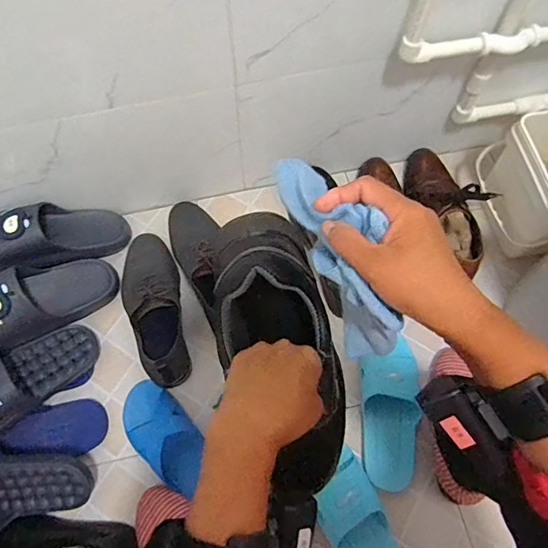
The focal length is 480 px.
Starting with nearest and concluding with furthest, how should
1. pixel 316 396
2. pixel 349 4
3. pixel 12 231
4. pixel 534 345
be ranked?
1. pixel 534 345
2. pixel 316 396
3. pixel 349 4
4. pixel 12 231

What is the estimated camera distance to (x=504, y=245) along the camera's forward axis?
88.8cm

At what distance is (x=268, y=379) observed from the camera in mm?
347

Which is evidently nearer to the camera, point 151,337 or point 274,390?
point 274,390

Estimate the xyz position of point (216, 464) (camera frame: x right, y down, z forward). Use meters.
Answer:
(-0.037, 0.122, 0.307)

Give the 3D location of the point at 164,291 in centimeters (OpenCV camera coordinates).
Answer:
(-17.5, 2.8, 75.6)

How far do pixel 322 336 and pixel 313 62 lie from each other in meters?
0.534

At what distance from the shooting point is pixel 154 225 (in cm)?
91.2

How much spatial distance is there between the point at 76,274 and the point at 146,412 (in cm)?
26.6

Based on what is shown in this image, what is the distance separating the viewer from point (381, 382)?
0.784m

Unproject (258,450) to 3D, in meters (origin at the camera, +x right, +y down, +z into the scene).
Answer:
(-0.010, 0.114, 0.313)

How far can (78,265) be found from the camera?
817mm

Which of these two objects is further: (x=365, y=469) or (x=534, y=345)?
(x=365, y=469)

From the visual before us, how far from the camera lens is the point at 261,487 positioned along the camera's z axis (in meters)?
0.307

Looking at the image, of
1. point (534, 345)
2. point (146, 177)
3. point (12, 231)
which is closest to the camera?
point (534, 345)

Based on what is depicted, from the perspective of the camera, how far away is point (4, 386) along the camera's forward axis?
2.208 ft

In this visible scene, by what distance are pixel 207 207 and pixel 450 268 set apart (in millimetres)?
668

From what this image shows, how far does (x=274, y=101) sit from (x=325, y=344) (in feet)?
1.776

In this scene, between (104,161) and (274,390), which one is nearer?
(274,390)

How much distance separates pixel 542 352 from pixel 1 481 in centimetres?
74.0

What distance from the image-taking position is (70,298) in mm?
806

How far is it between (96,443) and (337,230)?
0.633m

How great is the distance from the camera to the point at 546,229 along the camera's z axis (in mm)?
758
